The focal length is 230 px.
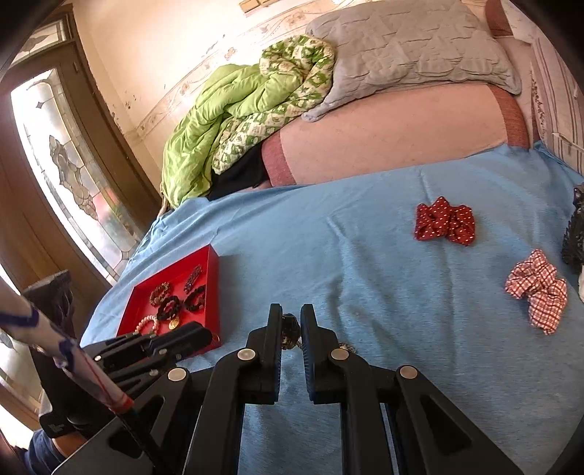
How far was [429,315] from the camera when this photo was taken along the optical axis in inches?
7.48

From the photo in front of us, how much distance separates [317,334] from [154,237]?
0.85 meters

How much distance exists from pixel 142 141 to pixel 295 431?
151.0 cm

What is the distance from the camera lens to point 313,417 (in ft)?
0.53

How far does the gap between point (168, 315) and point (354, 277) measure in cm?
32.2

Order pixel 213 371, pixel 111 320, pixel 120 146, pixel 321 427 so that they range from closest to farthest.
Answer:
pixel 213 371
pixel 321 427
pixel 111 320
pixel 120 146

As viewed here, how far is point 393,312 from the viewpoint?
0.21 meters

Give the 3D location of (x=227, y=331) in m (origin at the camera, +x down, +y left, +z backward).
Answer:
(0.110, 0.085, -0.290)

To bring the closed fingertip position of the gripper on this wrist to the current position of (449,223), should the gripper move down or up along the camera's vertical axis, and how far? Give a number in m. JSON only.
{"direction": "up", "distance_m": 0.074}

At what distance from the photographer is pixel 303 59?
1.375 ft

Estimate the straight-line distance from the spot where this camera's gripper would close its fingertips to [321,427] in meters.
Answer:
0.12

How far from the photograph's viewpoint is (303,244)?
37.5cm

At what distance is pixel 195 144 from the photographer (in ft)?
2.22

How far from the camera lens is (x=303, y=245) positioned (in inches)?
14.56

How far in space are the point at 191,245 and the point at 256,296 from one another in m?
0.32

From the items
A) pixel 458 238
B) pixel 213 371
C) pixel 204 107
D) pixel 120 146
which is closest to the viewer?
pixel 213 371

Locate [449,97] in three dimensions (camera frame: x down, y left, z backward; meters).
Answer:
(-0.375, -0.388, -0.335)

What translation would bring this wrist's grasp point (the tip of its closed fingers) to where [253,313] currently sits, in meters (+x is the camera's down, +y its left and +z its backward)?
(0.048, 0.049, -0.169)

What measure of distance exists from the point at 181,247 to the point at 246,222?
0.20 metres

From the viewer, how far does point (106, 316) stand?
459 millimetres

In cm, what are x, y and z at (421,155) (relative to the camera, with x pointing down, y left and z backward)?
(-23.2, -31.8, -43.4)

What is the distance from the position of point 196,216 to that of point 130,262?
1.150ft

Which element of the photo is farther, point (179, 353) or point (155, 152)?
point (155, 152)

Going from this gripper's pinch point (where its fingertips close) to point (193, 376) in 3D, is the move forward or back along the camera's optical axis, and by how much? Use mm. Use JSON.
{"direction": "back", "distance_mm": 61}

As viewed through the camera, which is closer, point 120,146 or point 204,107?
point 204,107

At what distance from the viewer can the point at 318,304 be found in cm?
26.6

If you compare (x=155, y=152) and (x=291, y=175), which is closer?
(x=291, y=175)
